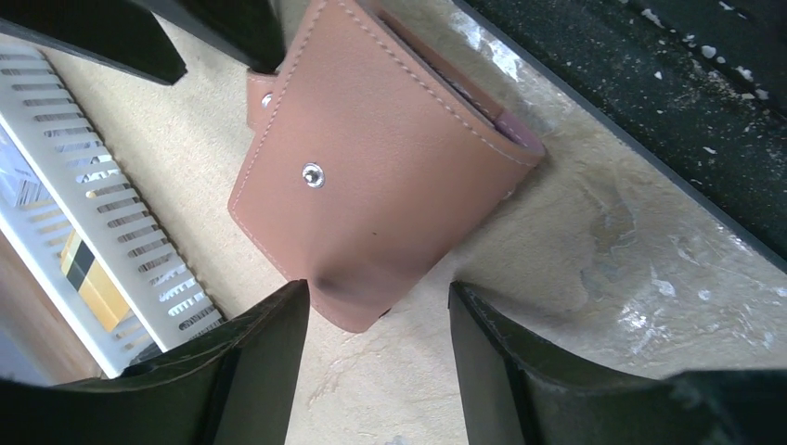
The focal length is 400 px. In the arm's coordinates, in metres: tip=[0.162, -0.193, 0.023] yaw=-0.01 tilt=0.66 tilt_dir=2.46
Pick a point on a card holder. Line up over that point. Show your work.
Card holder: at (389, 157)
Going straight down, the gripper lands at: (378, 291)
Offset right in the image ≈ 0.009 m
Offset up in the image ≈ 0.054 m
Image right, in the arm's axes = (cos(yaw), sin(yaw)) = (cos(-0.01), sin(-0.01)) = (1.000, -0.010)
Image up, in the arm's axes = (-sin(yaw), cos(yaw)) = (0.010, 1.000)
Move = offset right × image right + offset up × image up = 0.009 × (1.000, -0.010) + 0.054 × (0.010, 1.000) = (0.010, 0.054) m
Goal = tip + move = (0.162, -0.193) + (0.010, 0.054) = (0.172, -0.139) m
Length of the move = √(0.010² + 0.054²) = 0.055 m
Already lined up (within 0.02 m)? 0.055 ≥ 0.02, so no
